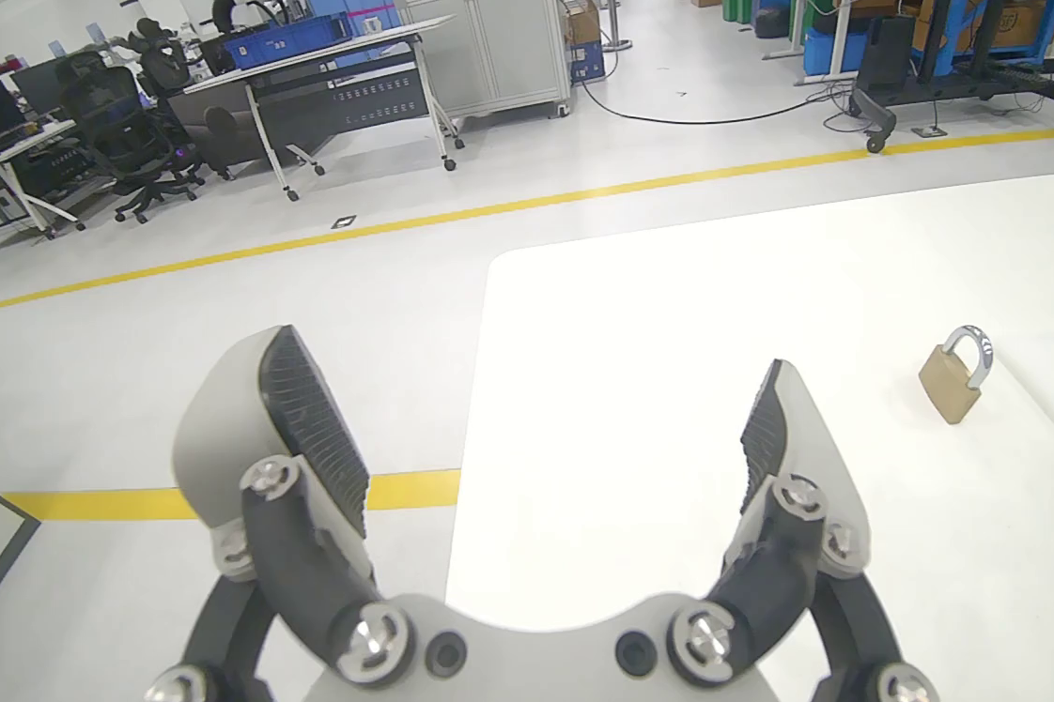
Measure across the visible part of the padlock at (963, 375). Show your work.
Physical size ≈ 3.9 cm
Endpoints: (932, 351), (981, 389)
Apparent size = √((981 − 932)² + (389 − 351)²) = 62 px
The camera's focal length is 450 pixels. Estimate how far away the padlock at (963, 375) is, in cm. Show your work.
Depth = focal length × physical size ÷ apparent size = 450 × 3.9 ÷ 62 = 28.3 cm
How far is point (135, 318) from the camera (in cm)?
202.5
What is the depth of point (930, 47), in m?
1.972
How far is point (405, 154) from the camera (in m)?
3.016
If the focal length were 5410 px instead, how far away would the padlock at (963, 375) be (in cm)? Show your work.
Depth = focal length × physical size ÷ apparent size = 5410 × 3.9 ÷ 62 = 340.3 cm
